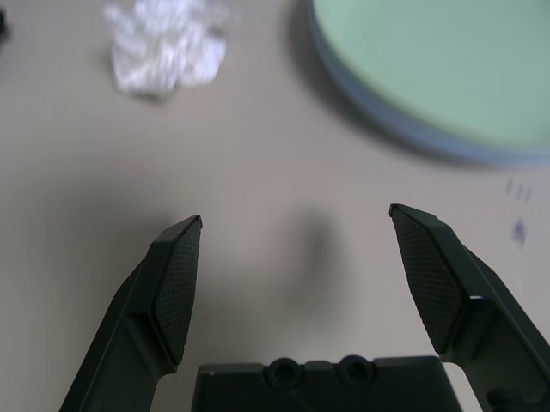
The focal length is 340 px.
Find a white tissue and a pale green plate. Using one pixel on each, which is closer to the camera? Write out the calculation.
White tissue: at (168, 45), depth ≈ 18.0 cm
Pale green plate: at (461, 64), depth ≈ 20.9 cm
Compare the depths: 18.0 < 20.9
Closer to the camera: white tissue
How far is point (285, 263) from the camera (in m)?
0.151
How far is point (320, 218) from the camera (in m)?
0.162
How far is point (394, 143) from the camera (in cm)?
18.3
